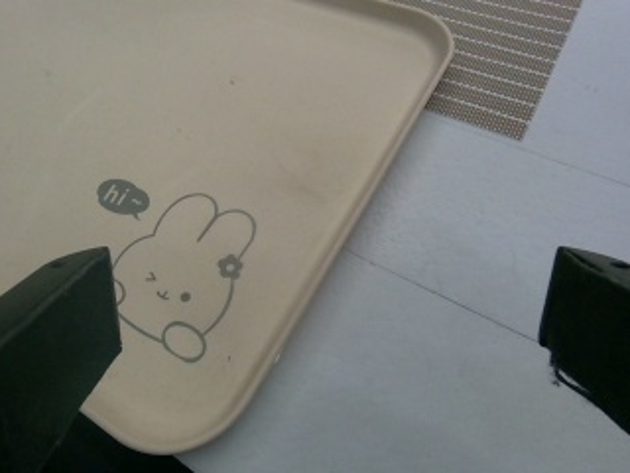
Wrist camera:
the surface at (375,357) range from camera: 17.4cm
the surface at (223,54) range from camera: 26.2cm
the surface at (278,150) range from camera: 22.4cm
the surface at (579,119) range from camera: 22.9cm
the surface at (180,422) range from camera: 16.2cm
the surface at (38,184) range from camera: 22.1cm
